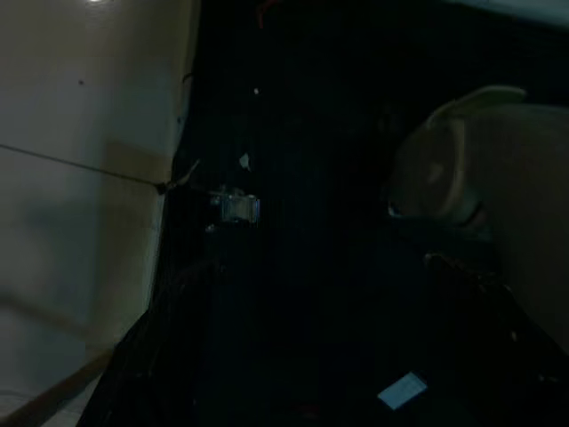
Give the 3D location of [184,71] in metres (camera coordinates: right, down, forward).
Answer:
(-0.179, -0.237, 0.611)

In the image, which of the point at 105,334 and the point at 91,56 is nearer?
the point at 91,56

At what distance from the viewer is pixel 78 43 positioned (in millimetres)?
609

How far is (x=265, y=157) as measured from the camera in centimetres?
62.0

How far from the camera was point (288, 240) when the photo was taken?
646 mm

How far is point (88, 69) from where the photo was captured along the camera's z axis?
620mm

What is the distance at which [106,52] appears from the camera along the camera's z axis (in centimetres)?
61.2

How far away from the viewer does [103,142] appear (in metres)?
0.655

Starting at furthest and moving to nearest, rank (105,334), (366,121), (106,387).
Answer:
(105,334), (366,121), (106,387)

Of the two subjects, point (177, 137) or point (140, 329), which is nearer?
point (140, 329)

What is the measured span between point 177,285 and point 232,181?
1.819 feet

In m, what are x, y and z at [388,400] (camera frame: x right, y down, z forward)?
(0.192, 0.367, 0.714)

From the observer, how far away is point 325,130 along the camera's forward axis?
1.999 ft

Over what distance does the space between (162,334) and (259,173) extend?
1.833 ft

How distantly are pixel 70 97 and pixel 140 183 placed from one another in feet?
0.616

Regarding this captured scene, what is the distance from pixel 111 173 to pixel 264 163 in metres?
0.291

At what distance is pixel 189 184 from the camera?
640mm

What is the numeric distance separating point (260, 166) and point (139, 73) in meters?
0.263

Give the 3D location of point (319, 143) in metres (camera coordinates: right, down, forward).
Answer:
(0.048, -0.116, 0.614)

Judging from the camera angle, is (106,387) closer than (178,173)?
Yes

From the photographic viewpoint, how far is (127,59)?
0.614 meters

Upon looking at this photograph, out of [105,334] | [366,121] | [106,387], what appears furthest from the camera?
[105,334]

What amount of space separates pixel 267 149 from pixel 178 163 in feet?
0.528
